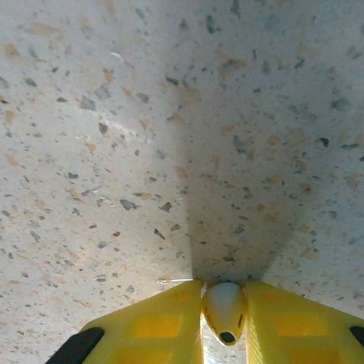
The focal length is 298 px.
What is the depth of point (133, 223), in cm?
7.9
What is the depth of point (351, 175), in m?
0.07
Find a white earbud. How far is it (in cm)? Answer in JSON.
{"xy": [224, 307], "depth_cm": 8.2}
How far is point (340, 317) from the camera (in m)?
0.07
